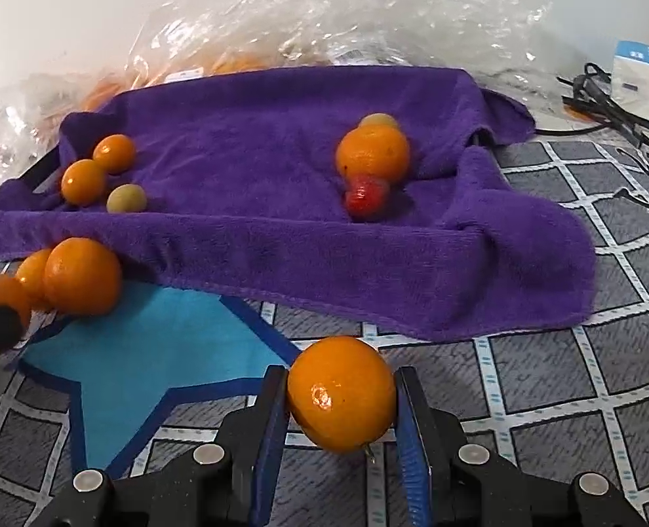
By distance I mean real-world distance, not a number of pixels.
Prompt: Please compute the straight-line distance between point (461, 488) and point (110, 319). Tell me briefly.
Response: 17.2 cm or so.

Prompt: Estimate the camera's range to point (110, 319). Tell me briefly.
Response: Roughly 17.7 cm.

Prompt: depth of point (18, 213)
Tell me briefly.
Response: The depth is 19.9 cm.

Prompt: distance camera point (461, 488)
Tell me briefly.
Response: Its depth is about 6.7 cm.

